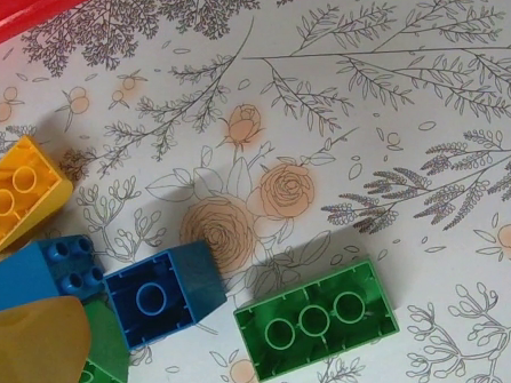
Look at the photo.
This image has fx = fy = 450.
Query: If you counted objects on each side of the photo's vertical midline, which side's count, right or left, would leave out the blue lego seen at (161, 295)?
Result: Right.
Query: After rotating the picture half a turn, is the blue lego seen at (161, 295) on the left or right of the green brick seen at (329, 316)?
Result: Right.
